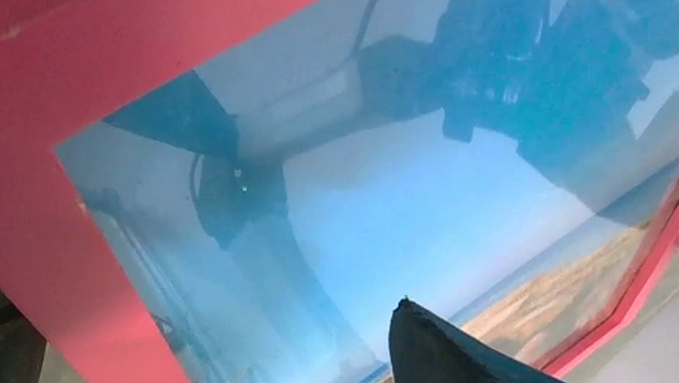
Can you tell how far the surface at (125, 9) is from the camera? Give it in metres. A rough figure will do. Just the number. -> 0.09
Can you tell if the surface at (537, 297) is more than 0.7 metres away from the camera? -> no
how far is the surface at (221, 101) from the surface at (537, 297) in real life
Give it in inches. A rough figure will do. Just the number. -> 11
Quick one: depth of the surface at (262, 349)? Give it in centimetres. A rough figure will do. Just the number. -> 20
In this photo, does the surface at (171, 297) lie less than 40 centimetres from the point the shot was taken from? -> yes
